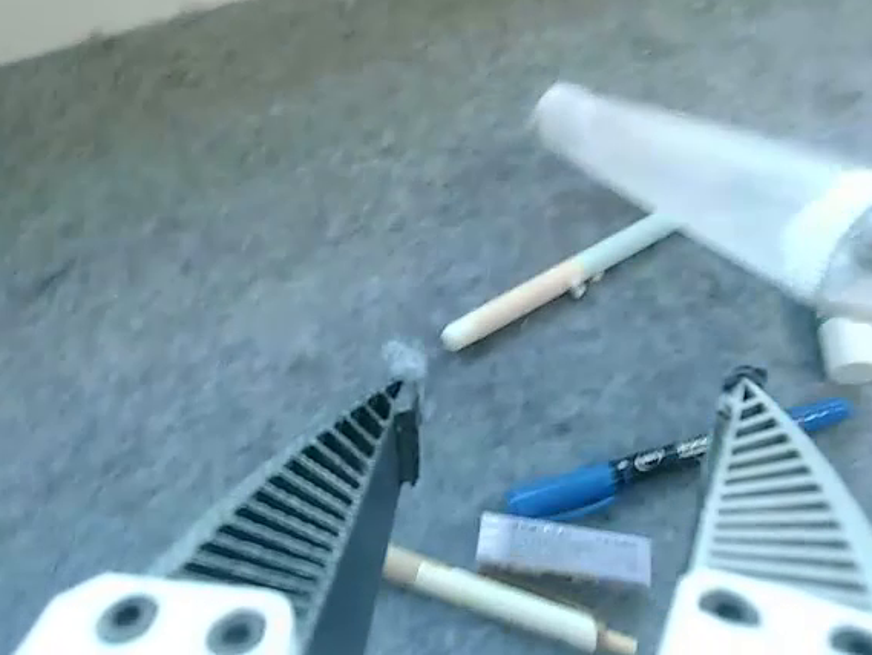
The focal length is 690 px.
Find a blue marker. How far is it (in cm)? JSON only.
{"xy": [621, 473], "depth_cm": 26.3}
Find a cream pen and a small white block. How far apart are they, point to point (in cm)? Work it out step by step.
Cream pen: pixel (498, 600), depth ≈ 23.9 cm
Small white block: pixel (563, 548), depth ≈ 24.2 cm
Gap in the image plane ≈ 2.8 cm
Depth gap = 24.2 - 23.9 = 0.3 cm
Straight-line distance = √(gap in the image plane² + depth gap²) = √(2.8² + 0.3²) = 2.8 cm
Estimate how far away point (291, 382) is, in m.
0.30
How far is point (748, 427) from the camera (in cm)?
10.5
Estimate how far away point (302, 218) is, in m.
0.36
